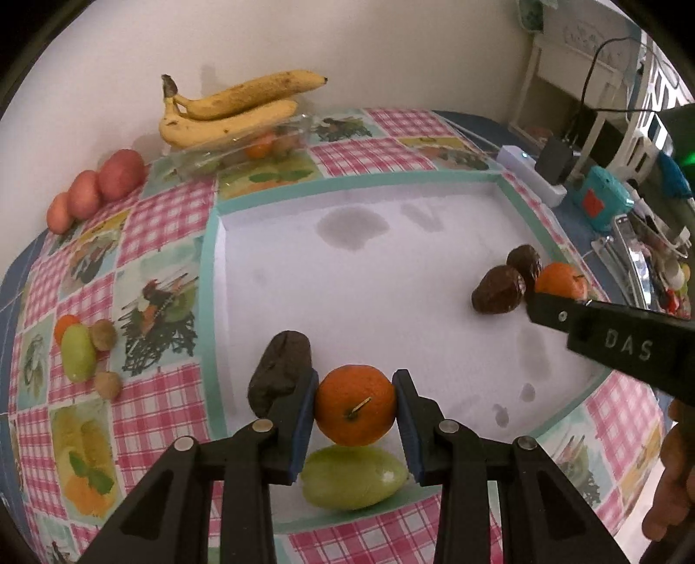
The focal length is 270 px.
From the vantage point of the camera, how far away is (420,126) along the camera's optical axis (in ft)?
1.189

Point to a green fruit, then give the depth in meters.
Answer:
(354, 477), 0.109 meters

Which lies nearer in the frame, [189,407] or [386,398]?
[386,398]

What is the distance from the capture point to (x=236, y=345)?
0.169 m

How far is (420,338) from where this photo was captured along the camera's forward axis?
0.178 m

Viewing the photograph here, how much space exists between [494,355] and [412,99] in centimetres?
48.8

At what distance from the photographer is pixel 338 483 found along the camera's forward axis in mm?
107

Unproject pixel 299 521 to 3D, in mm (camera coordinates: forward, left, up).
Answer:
(108, 28, -118)

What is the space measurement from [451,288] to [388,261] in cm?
5.4

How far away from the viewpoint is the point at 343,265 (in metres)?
0.203

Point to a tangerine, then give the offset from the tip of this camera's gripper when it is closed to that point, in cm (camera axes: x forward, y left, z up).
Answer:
(355, 405), offset (-3.5, -0.2, -0.3)

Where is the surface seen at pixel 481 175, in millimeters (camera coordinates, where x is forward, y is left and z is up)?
(239, -140, 139)

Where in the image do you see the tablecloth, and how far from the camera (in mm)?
(374, 156), 287 mm

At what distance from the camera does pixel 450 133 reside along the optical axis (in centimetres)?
36.0

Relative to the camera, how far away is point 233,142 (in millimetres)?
233

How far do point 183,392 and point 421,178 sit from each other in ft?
0.893

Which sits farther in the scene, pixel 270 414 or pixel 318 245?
pixel 318 245

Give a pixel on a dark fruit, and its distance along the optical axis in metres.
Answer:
[280, 371], 0.137 metres

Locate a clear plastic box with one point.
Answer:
(243, 147)

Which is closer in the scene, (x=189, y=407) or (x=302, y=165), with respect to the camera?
(x=189, y=407)

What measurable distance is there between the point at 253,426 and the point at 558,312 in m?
0.157

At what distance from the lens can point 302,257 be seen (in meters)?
0.205
